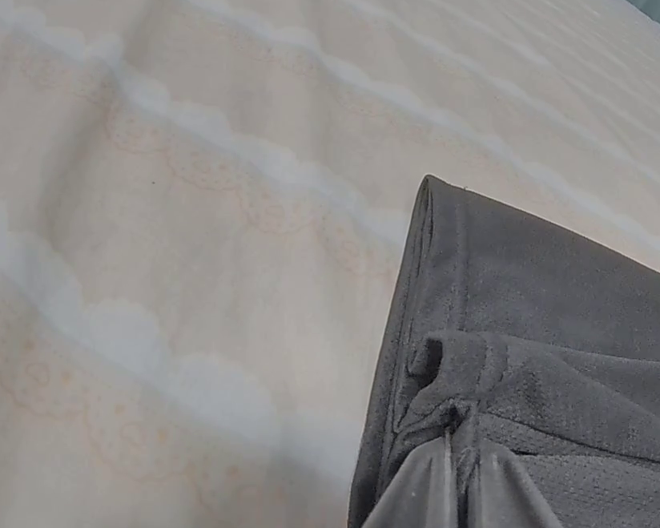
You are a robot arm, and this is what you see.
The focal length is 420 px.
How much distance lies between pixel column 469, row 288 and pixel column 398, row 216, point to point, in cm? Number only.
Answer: 3.7
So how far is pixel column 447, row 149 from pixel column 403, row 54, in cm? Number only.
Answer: 8.0
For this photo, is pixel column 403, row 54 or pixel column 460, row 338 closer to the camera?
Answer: pixel column 460, row 338
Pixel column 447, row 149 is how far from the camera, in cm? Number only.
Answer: 17.7
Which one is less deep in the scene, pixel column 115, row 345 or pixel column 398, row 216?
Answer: pixel column 115, row 345
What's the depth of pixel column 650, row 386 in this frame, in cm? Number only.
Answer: 11.9
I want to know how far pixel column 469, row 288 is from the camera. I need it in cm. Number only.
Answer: 13.3
